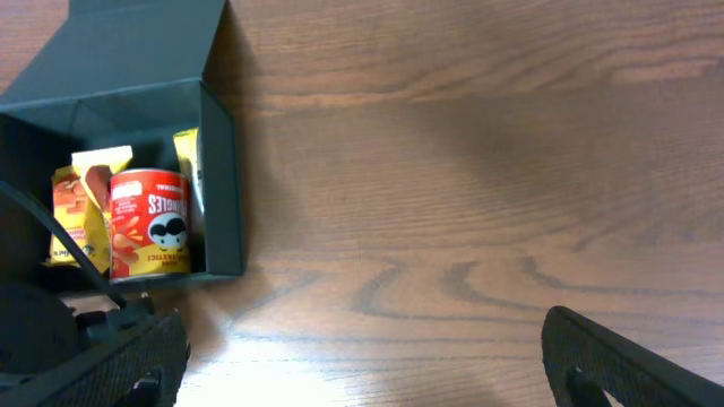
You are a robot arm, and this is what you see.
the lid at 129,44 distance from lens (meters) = 0.381
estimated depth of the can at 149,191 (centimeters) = 32.9
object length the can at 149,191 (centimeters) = 9.6
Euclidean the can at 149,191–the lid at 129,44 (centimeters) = 17.2
